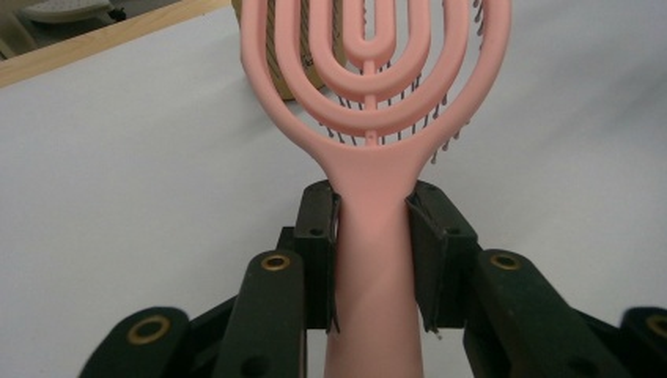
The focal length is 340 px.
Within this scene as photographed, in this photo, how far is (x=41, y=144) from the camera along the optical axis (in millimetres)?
252

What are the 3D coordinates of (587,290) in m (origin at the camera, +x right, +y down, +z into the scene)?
(0.129, 0.051, 0.172)

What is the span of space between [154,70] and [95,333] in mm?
226

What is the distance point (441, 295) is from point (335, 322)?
2.6 cm

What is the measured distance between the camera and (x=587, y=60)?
283 mm

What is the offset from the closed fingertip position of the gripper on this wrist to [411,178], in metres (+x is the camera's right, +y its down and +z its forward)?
(0.009, -0.010, -0.030)

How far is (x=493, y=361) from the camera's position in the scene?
0.199 feet

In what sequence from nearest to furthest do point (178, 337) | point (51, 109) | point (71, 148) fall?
point (178, 337)
point (71, 148)
point (51, 109)

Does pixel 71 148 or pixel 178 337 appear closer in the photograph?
pixel 178 337

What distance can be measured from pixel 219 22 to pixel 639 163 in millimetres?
372

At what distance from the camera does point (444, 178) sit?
21.7cm

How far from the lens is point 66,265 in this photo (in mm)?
193

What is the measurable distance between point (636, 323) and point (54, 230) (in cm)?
26.7

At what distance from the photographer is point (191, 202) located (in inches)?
8.48

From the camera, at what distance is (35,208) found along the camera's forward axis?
217 millimetres

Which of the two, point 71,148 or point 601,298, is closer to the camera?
point 601,298

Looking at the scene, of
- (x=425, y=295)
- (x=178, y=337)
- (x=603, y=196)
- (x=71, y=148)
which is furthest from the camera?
(x=71, y=148)

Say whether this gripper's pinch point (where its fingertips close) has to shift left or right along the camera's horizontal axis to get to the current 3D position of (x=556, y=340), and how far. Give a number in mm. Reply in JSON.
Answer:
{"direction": "right", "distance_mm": 22}

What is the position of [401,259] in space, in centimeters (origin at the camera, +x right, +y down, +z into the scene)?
(1.6, 1.6, 8.1)

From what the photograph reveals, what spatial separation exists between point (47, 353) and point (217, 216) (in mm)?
103

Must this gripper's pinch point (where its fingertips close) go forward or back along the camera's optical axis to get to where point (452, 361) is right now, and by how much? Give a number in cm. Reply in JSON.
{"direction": "forward", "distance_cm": 4.3}

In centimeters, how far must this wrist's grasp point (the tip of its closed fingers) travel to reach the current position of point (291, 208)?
10.2

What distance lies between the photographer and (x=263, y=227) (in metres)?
0.20

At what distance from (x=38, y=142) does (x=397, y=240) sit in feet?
0.97

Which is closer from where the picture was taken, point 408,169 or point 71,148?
point 408,169

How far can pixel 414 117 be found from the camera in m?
0.08

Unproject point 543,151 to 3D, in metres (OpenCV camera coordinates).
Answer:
(0.140, -0.025, 0.227)
